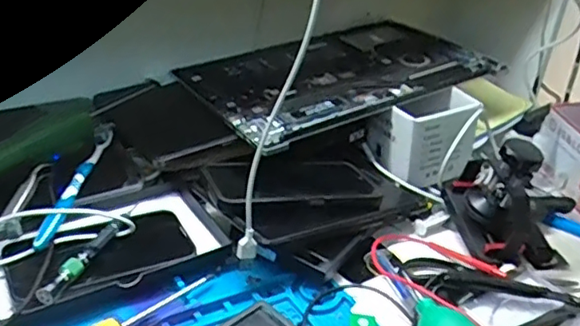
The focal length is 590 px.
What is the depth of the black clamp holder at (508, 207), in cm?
58.7
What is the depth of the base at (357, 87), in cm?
75.0
